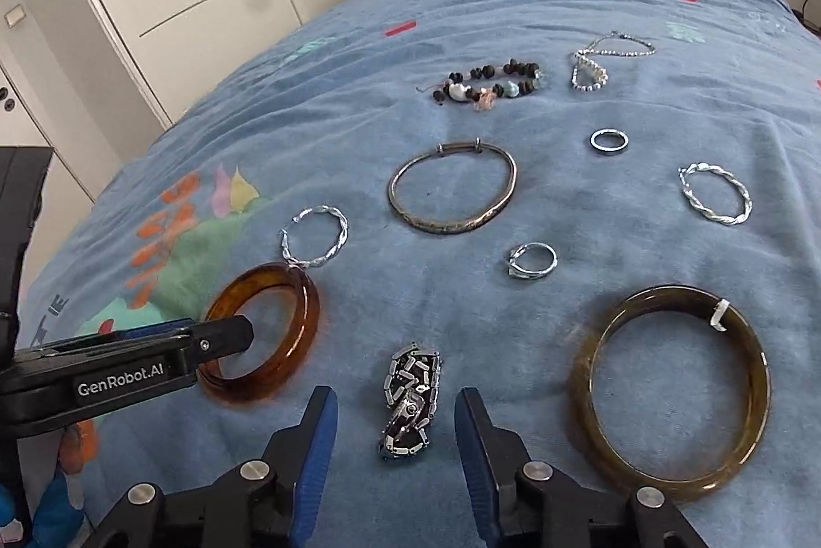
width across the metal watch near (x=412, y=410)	19 mm
